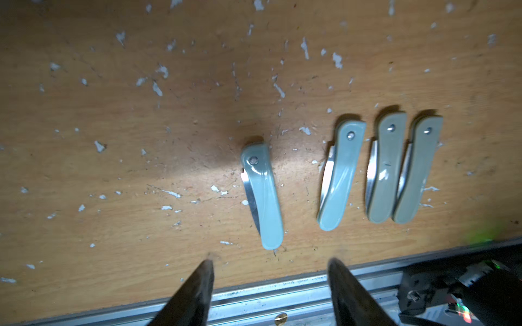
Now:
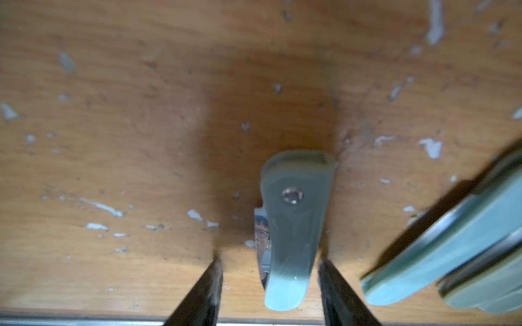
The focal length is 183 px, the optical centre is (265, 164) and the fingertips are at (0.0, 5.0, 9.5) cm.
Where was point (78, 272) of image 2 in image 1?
[150, 250]
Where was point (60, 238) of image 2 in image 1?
[147, 221]
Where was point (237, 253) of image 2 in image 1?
[239, 212]
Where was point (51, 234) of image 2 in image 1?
[143, 218]
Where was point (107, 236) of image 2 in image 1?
[171, 214]
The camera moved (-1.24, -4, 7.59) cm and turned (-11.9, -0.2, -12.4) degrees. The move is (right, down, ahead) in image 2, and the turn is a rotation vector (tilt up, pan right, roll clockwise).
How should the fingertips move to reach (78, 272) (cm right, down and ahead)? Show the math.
Same point in image 1: (150, 250)
Lens distortion: small
With the camera's turn undone = (150, 250) rotated by (11.9, 0.2, 12.4) degrees = (147, 183)
Disparity in y = 183 − 272 = -89 px
Pixels from centre = 183 − 164 = 19 px
Depth = (focal length × move down − pixels from centre × move ahead) / disparity = (183 × (-4) − 19 × 7.59) / (-89) = (-732 − 144.21) / (-89) = -876.21 / (-89) = 9.8 cm
Right of the camera ≈ -10.1 cm
Down from the camera ≈ 5.5 cm
Offset = (right, down, depth) − fingertips = (-10.1, 5.5, 9.8) − (0.0, 5.0, 9.5) = (-10.1, 0.5, 0.3) cm
Between the fingers? no
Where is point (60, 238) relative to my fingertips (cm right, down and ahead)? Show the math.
Same point in image 1: (147, 221)
Lens distortion: small
With the camera's turn undone = (147, 221) rotated by (11.9, 0.2, 12.4) degrees = (146, 156)
Disparity in x = 146 − 60 = 86 px
Pixels from centre = 146 − 265 = -119 px
Depth = (focal length × move right − pixels from centre × move ahead) / disparity = (183 × (-1.24) − (-119) × 7.59) / 86 = (-226.92 − (-903.21)) / 86 = 676.29 / 86 = 7.9 cm
Right of the camera ≈ -8.9 cm
Down from the camera ≈ 3.0 cm
Offset = (right, down, depth) − fingertips = (-8.9, 3.0, 7.9) − (0.0, 5.0, 9.5) = (-8.9, -2.0, -1.6) cm
Between the fingers? no
